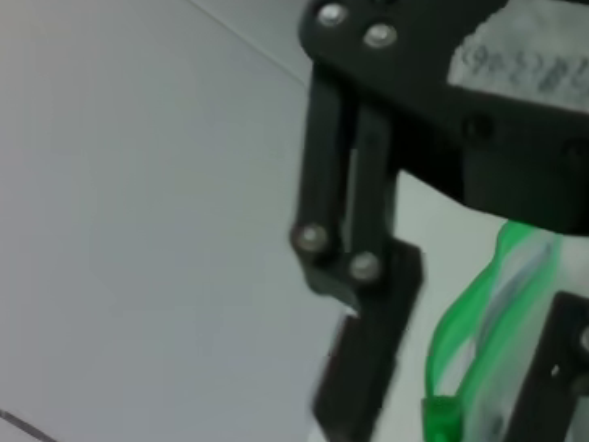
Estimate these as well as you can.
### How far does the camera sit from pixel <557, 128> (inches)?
approximately 6.3 inches

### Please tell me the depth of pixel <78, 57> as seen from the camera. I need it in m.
approximately 0.677 metres

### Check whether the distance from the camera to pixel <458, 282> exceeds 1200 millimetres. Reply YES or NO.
NO

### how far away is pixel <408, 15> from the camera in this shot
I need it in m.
approximately 0.173 metres

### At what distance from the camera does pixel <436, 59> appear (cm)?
approximately 16.9 centimetres

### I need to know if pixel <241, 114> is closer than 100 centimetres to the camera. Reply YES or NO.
YES

